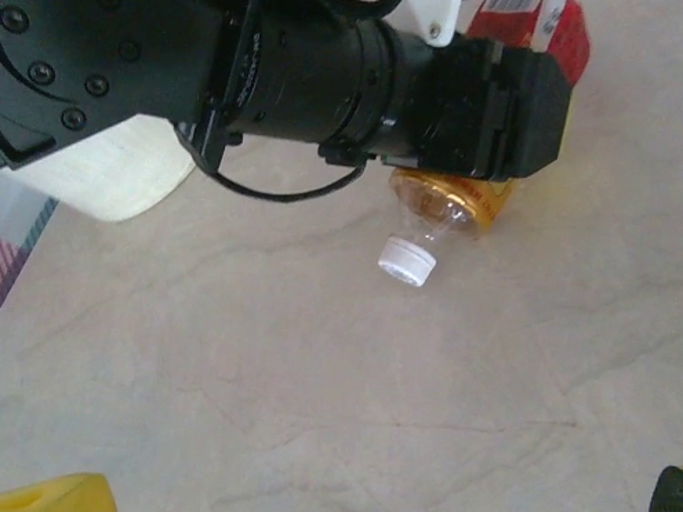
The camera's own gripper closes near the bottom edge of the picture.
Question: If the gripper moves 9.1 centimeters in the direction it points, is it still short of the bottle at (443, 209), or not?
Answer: yes

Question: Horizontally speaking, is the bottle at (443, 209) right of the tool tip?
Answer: yes

